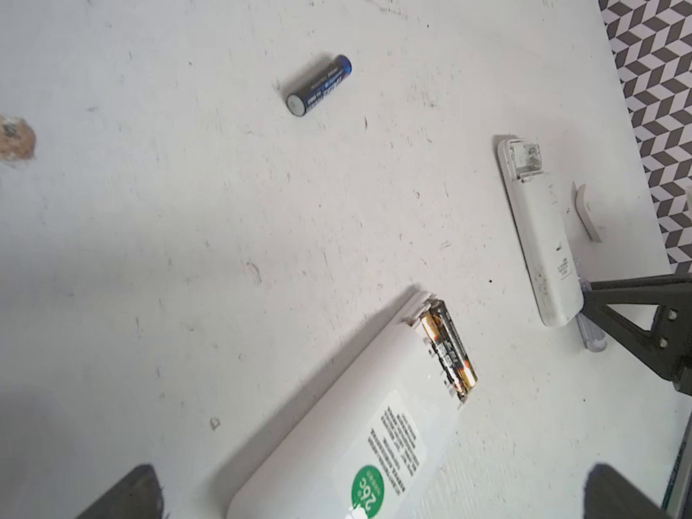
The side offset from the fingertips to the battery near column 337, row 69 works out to 1 centimeter to the left.
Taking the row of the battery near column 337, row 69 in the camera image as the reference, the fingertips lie below it.
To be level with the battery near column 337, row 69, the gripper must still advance 15 centimeters.
